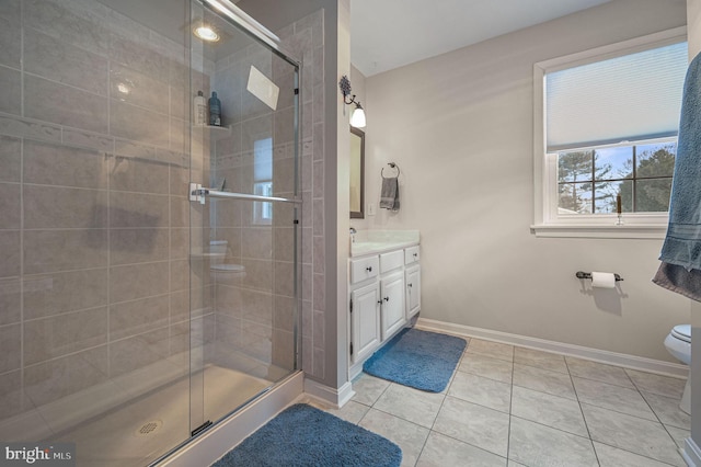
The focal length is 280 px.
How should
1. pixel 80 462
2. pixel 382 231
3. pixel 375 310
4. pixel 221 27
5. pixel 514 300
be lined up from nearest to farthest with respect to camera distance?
pixel 80 462, pixel 221 27, pixel 375 310, pixel 514 300, pixel 382 231

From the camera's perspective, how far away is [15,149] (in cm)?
129

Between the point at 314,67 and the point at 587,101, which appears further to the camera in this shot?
the point at 587,101

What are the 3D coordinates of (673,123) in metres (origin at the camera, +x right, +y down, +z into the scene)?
(2.15, -0.73, 1.86)

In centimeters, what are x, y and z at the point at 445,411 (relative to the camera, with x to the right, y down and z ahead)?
(52, 97, 152)

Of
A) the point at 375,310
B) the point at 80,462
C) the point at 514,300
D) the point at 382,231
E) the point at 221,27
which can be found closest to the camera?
the point at 80,462

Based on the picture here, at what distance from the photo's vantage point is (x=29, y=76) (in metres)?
1.33

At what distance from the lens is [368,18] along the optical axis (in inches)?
84.0

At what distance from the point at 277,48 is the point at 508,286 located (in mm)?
2400

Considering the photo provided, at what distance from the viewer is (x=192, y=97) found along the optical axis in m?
1.67

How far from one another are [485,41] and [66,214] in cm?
318

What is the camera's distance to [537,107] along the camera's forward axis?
7.18ft

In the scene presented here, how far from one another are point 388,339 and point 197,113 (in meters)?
2.05

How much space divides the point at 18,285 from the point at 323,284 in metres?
1.43

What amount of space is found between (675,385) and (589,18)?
8.34ft

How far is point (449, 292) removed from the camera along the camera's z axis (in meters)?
2.57

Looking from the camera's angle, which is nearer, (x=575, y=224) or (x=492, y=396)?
(x=492, y=396)

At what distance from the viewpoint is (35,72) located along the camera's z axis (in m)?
1.35

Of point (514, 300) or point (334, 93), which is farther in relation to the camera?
point (514, 300)

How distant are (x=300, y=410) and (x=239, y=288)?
0.80 metres

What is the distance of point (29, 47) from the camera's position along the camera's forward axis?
133 centimetres

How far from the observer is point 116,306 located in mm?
1646

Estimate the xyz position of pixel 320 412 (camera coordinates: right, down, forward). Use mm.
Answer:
(-161, 960, 1495)
